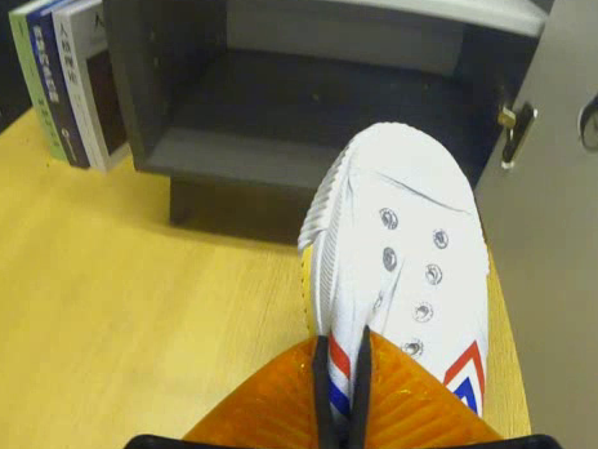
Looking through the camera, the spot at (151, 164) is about 411 mm away.
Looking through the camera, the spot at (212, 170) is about 407 mm away.
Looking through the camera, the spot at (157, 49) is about 360 mm away.
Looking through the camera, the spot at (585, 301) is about 193 mm away.
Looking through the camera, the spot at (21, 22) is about 379 mm away.
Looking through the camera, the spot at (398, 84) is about 520 mm away.
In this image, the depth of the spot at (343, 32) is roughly 532 mm.
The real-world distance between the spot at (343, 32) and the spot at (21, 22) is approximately 443 mm.
